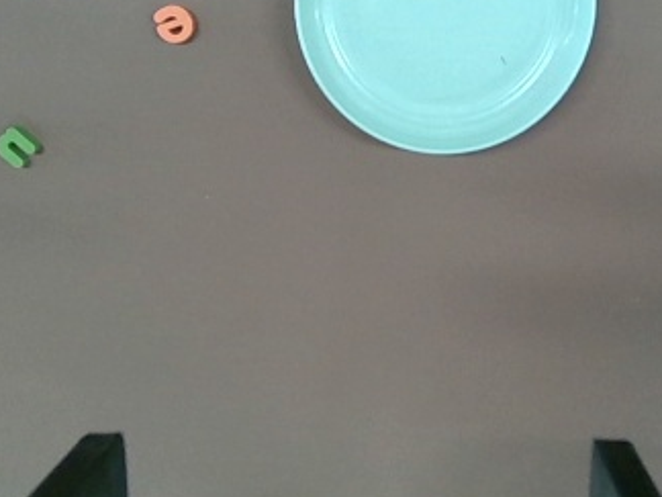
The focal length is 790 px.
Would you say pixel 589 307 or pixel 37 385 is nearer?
pixel 589 307

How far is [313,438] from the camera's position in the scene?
2.137 ft

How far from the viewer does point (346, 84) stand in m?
0.537

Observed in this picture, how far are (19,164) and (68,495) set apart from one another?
1.644ft

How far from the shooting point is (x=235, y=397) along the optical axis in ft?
2.117

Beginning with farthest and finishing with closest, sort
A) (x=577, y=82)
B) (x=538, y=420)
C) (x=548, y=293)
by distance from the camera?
(x=538, y=420) → (x=548, y=293) → (x=577, y=82)

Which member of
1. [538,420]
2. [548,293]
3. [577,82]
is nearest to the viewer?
[577,82]

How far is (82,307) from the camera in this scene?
630 mm

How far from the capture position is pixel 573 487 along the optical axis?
0.646 m

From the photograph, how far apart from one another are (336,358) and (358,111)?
199 mm

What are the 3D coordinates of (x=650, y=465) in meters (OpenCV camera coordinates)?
(0.258, 0.175, 0.632)

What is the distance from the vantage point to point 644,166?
0.550 metres

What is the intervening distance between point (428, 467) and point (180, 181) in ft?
0.983

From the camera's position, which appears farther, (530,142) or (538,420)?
(538,420)

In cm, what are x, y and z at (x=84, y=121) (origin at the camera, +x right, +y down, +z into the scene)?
(-17.4, -9.1, 57.9)

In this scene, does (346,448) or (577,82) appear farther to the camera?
(346,448)

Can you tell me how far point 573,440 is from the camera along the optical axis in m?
0.631

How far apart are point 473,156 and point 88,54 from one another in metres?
0.279

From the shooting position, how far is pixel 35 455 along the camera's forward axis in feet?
2.229

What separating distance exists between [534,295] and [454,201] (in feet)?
0.316

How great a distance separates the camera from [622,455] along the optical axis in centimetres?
13.7

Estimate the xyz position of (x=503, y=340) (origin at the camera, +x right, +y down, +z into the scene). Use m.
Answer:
(0.133, 0.070, 0.607)

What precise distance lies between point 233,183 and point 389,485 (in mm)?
278
